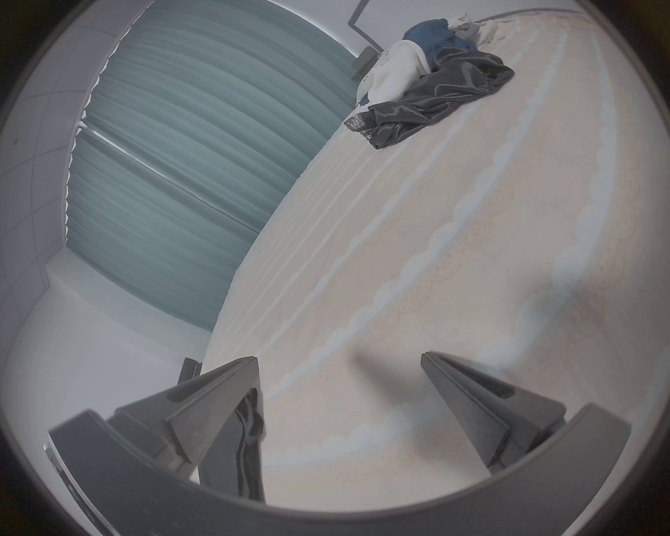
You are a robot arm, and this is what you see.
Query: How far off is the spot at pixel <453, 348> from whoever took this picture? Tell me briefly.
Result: 7.7 centimeters.
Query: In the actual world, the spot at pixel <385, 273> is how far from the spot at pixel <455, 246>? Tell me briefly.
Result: 5.7 centimeters
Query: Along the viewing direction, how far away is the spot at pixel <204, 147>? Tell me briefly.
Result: 105.5 centimeters or so.
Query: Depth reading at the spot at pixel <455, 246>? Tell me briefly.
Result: The spot at pixel <455, 246> sits about 10.2 centimeters away.
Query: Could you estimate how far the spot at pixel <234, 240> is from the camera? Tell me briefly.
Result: I'd say 154.8 centimeters.
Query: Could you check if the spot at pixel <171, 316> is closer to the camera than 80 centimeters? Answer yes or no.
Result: No.
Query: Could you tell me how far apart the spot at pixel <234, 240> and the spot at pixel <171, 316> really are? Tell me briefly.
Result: I get 147.8 centimeters.
